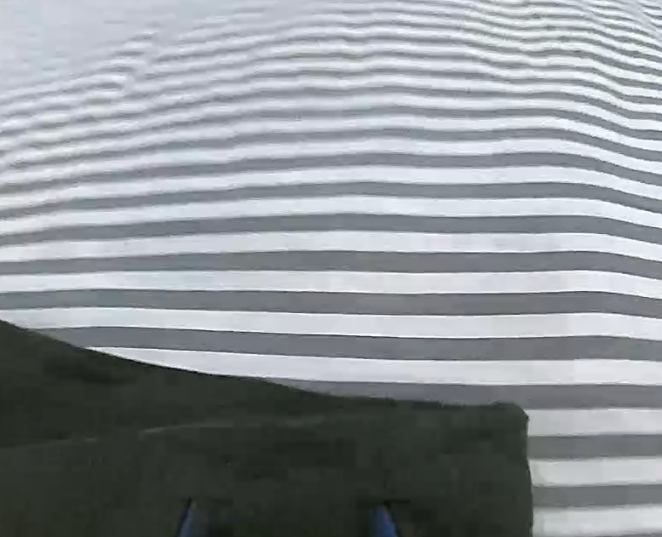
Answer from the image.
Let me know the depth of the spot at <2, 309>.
20.1 centimeters
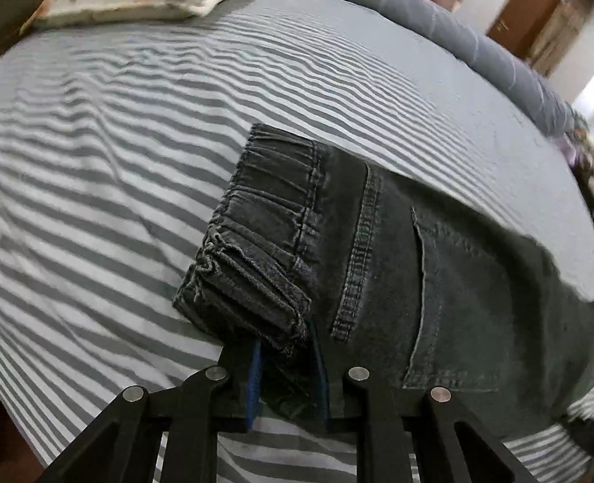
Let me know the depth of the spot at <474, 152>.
30.8 centimeters
